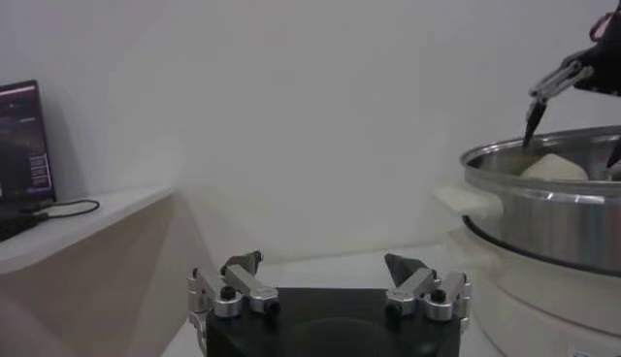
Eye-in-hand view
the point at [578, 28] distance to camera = 56.0 cm
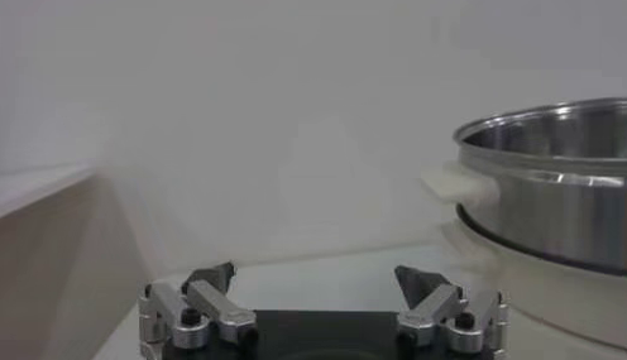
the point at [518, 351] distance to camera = 33.5 cm
